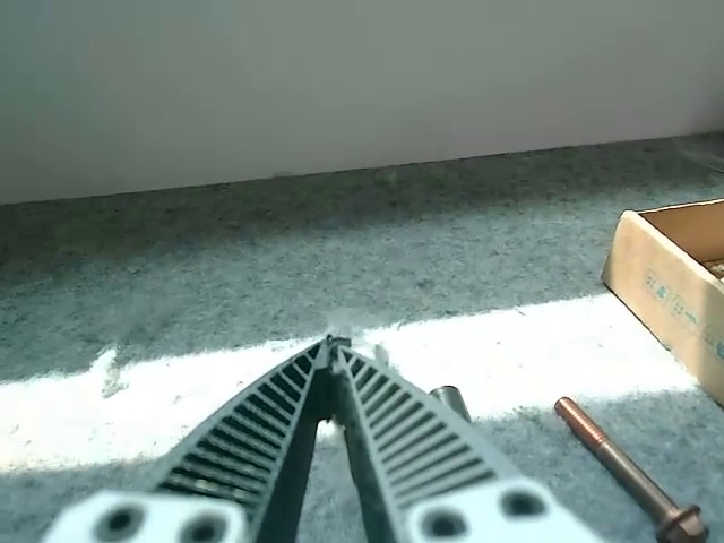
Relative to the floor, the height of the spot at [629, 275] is 2.0 cm.
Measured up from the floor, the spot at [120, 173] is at 1.6 cm.
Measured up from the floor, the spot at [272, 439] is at 12.4 cm.
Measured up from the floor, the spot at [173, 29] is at 12.2 cm.
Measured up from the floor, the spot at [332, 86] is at 7.4 cm.
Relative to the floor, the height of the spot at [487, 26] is 11.1 cm.
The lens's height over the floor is 20.3 cm.
